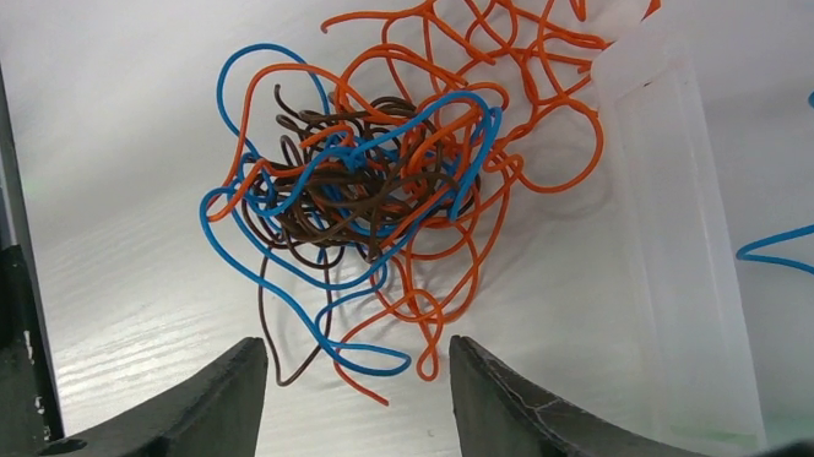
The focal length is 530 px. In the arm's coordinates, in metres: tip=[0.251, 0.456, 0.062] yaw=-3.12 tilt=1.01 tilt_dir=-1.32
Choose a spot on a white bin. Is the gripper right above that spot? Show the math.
White bin: at (736, 167)
Spot straight below the gripper: (404, 341)
Error right in the image ≈ 0.107 m
Error up in the image ≈ 0.053 m
Image right, in the arm's axes = (cos(yaw), sin(yaw)) = (cos(-3.12), sin(-3.12)) = (-1.000, -0.022)
Image up, in the arm's axes = (-sin(yaw), cos(yaw)) = (0.022, -1.000)
Move = error right × image right + error up × image up = 0.107 × (-1.000, -0.022) + 0.053 × (0.022, -1.000) = (-0.106, -0.055) m
Goal = tip + move = (0.251, 0.456) + (-0.106, -0.055) = (0.145, 0.401) m
Length of the move = √((-0.106)² + (-0.055)²) = 0.119 m
Lined up (within 0.02 m)? 0.119 ≥ 0.02, so no
